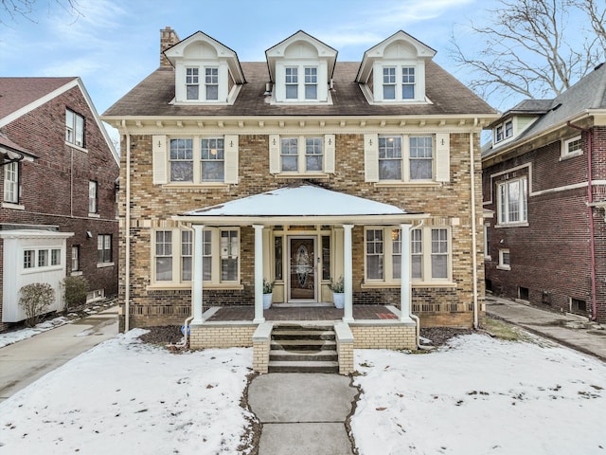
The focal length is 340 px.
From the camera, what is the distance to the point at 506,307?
1348 cm

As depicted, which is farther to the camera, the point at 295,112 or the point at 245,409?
the point at 295,112

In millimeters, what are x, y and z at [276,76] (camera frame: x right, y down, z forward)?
(-837, -4682, 10672)

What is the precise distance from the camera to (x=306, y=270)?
10492 mm

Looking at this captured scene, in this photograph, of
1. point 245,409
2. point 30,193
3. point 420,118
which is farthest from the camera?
point 30,193

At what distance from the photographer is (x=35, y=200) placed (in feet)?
41.8

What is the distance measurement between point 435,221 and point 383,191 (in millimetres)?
1745

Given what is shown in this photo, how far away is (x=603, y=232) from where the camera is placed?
11094 millimetres

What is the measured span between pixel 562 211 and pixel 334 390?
36.5 feet

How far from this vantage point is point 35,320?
11.9 m

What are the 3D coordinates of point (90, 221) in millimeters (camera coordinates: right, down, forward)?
(-9908, -287, 16047)

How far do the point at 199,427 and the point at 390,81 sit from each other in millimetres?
10236

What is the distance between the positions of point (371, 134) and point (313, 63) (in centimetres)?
290

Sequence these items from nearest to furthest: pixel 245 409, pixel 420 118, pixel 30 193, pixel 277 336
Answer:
1. pixel 245 409
2. pixel 277 336
3. pixel 420 118
4. pixel 30 193

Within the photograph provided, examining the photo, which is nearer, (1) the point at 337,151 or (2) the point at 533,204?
(1) the point at 337,151

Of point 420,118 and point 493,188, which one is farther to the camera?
point 493,188

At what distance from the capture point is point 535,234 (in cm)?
1366

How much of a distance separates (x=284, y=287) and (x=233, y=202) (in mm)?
3015

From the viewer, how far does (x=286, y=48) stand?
1057 cm

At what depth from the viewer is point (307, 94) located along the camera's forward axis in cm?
1075

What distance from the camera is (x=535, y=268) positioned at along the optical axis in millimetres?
13672

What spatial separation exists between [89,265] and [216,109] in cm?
1048

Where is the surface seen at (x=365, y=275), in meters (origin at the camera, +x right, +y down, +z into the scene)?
(1.84, 1.42, 10.22)
